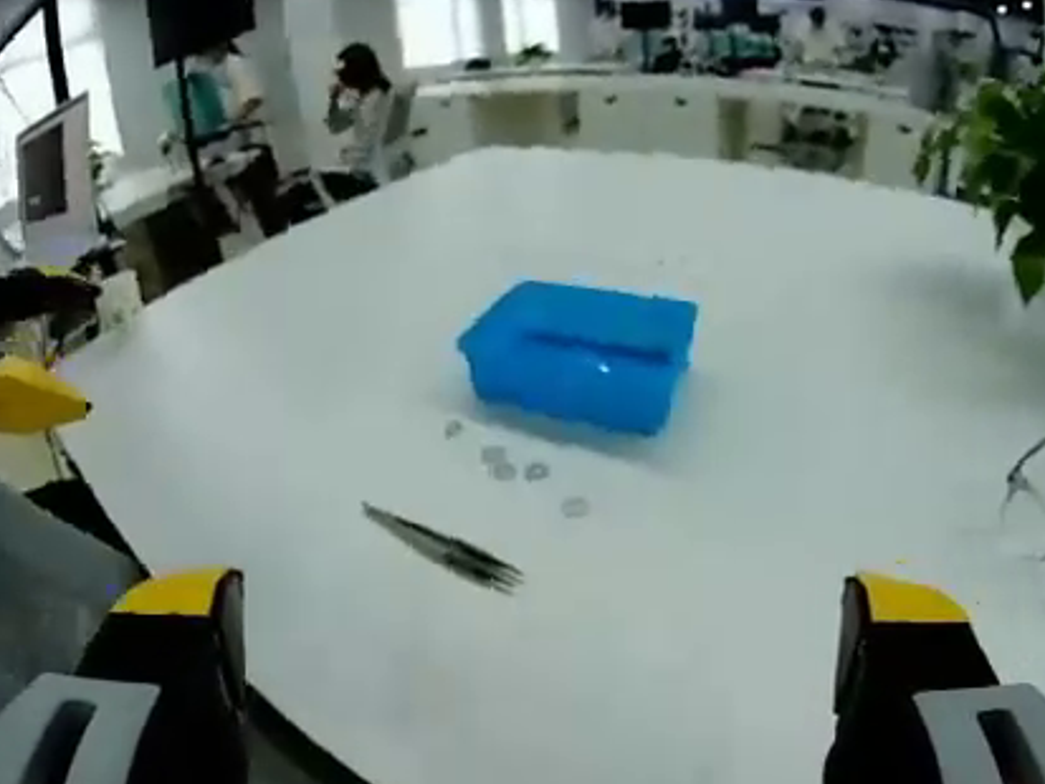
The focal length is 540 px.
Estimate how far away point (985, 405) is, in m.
0.354
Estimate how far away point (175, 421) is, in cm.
37.2
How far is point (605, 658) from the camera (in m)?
0.223
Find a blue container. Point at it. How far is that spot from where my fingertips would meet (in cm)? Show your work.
Where the fingertips would meet: at (552, 567), depth ≈ 12.5 cm
Blue container: at (562, 362), depth ≈ 37.0 cm
Ahead = object depth - fingertip depth = 37.0 - 12.5 = 24.5 cm
Right of the fingertips ≈ 1.4 cm
Down from the fingertips ≈ -3.4 cm
Straight-line distance = √(ahead² + right² + down²) = √(24.5² + 1.4² + (-3.4)²) = 24.8 cm
